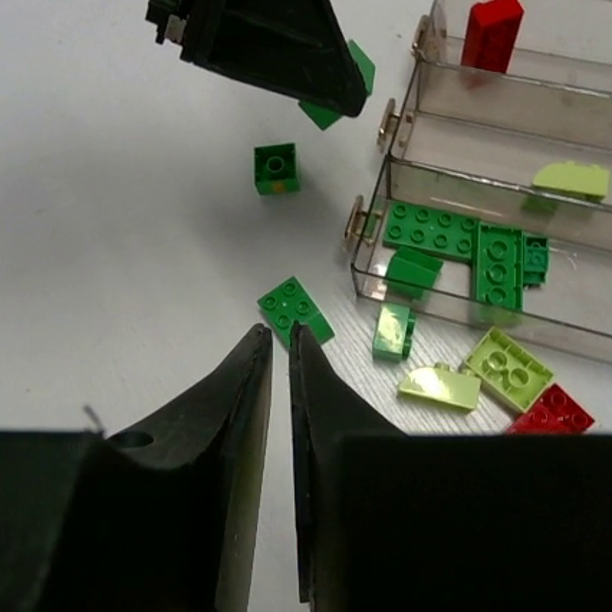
Q1. how long is the green brick located at x=395, y=325
Report lengths in centimeters.
A1. 3.6

Q2. Order the dark green lego located at x=273, y=160 and the green brick located at x=395, y=325 by distance to the camera: which is closest?
A2. green brick

Q3. Width of the dark green lego located at x=273, y=160 please. Report lengths in centimeters.
A3. 3.2

